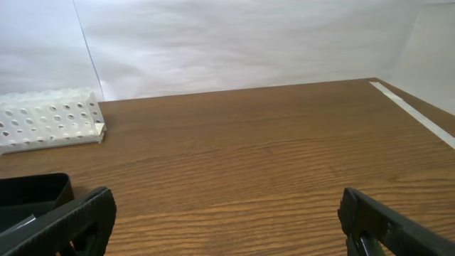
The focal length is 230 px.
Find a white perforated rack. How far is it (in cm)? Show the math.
Pixel: (50, 118)
Opposite edges: (46, 91), (53, 146)
Size in the image = sqrt((53 - 46)**2 + (146 - 91)**2) = 55 px
True size ~ 10.1 cm
Distance from the camera = focal length * true size / size in the image = 230 * 10.1 / 55 = 42.2 cm
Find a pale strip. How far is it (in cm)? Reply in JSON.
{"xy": [436, 130], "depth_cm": 44.6}
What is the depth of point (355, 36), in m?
0.61
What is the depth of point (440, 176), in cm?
34.3
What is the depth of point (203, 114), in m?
0.52
